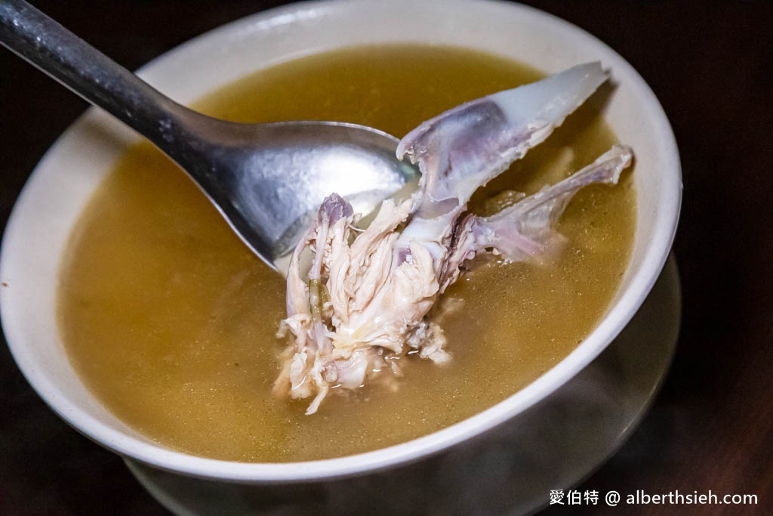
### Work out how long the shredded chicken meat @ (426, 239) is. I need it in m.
Around 0.085 metres

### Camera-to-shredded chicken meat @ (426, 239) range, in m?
Around 0.215 metres

